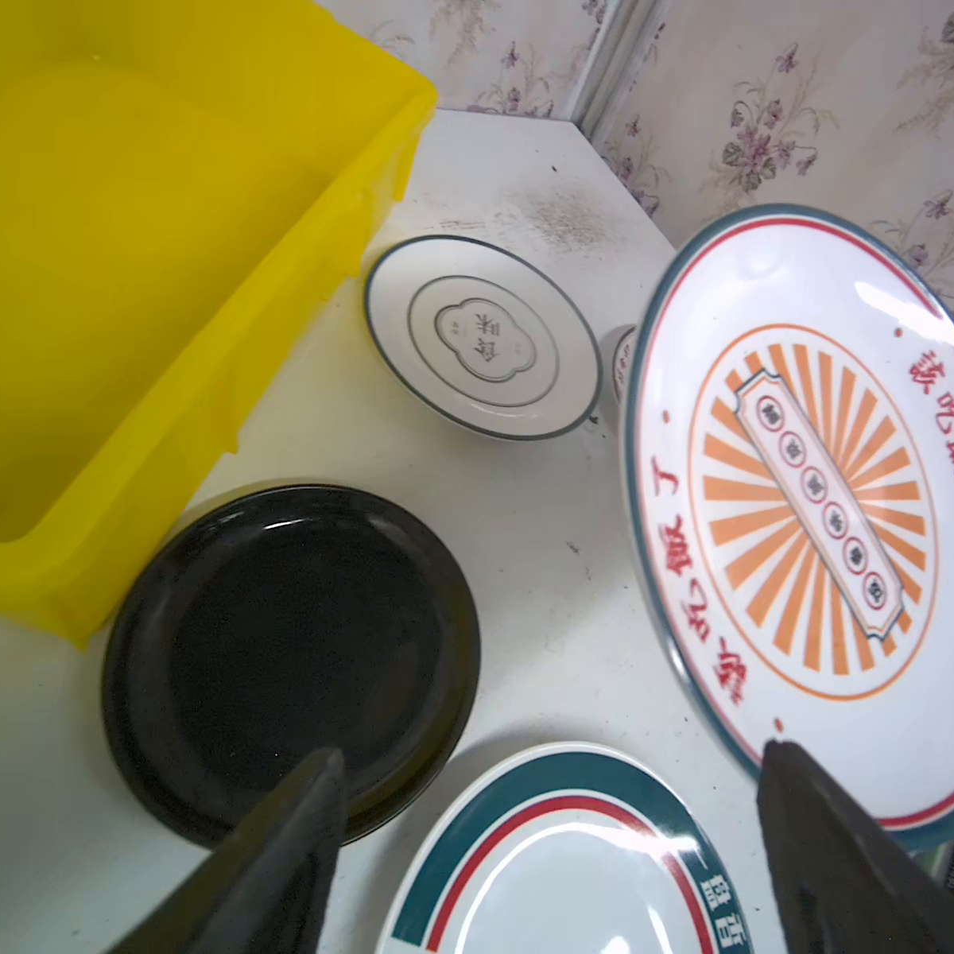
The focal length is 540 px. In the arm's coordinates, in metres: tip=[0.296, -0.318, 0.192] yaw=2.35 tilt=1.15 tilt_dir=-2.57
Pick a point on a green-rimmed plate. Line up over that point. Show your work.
Green-rimmed plate: at (564, 859)
Where the gripper would land: (373, 850)
Offset right in the picture: about 0.091 m
Offset up in the picture: about -0.002 m
Picture right, in the arm's axes = (cos(yaw), sin(yaw)) = (cos(2.35), sin(2.35)) = (-0.703, 0.711)
Picture up, in the arm's axes = (-sin(yaw), cos(yaw)) = (-0.711, -0.703)
Move = offset right * picture right + offset up * picture up = 0.091 * (-0.703, 0.711) + (-0.002) * (-0.711, -0.703) = (-0.063, 0.066) m
New position = tip + move = (0.296, -0.318) + (-0.063, 0.066) = (0.233, -0.252) m
Distance to move = sqrt((-0.063)^2 + 0.066^2) = 0.091 m
Lined up before moving (within 0.02 m)? 0.091 >= 0.02, so no
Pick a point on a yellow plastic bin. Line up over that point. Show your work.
Yellow plastic bin: at (102, 187)
Where the gripper would land: (373, 850)
Offset right in the picture: about -0.216 m
Offset up in the picture: about 0.302 m
Picture right, in the arm's axes = (cos(yaw), sin(yaw)) = (cos(2.35), sin(2.35)) = (-0.703, 0.711)
Picture up, in the arm's axes = (-sin(yaw), cos(yaw)) = (-0.711, -0.703)
Move = offset right * picture right + offset up * picture up = -0.216 * (-0.703, 0.711) + 0.302 * (-0.711, -0.703) = (-0.063, -0.366) m
New position = tip + move = (0.296, -0.318) + (-0.063, -0.366) = (0.233, -0.684) m
Distance to move = sqrt((-0.063)^2 + (-0.366)^2) = 0.371 m
Lined up before moving (within 0.02 m)? 0.371 >= 0.02, so no
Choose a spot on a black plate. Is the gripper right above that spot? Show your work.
Black plate: at (293, 637)
Where the gripper would land: (373, 850)
Offset right in the picture: about -0.051 m
Offset up in the picture: about 0.075 m
Picture right, in the arm's axes = (cos(yaw), sin(yaw)) = (cos(2.35), sin(2.35)) = (-0.703, 0.711)
Picture up, in the arm's axes = (-sin(yaw), cos(yaw)) = (-0.711, -0.703)
Move = offset right * picture right + offset up * picture up = -0.051 * (-0.703, 0.711) + 0.075 * (-0.711, -0.703) = (-0.017, -0.089) m
New position = tip + move = (0.296, -0.318) + (-0.017, -0.089) = (0.279, -0.407) m
Distance to move = sqrt((-0.017)^2 + (-0.089)^2) = 0.091 m
Lined up (within 0.02 m)? 0.091 >= 0.02, so no
